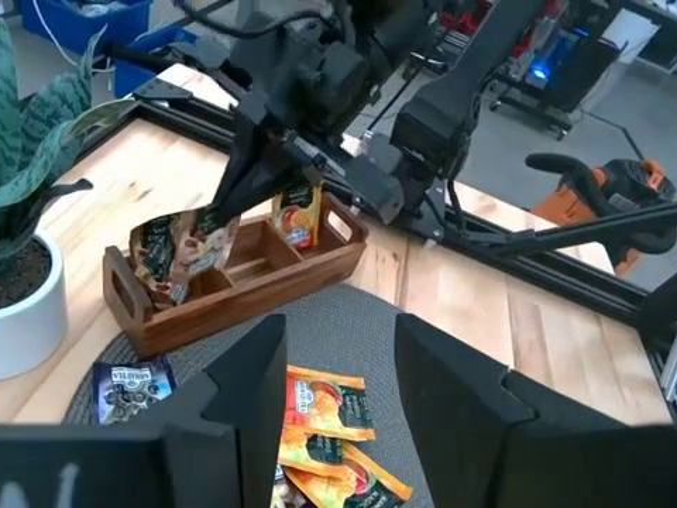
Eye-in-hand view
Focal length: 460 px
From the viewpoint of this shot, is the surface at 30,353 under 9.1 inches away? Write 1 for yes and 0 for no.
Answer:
0
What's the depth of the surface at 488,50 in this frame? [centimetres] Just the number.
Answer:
49.4
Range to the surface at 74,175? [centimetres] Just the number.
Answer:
46.5
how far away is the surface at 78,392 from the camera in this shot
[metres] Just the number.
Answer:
0.315
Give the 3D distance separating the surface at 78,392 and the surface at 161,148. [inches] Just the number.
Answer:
13.1
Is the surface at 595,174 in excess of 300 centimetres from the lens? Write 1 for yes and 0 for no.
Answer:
0
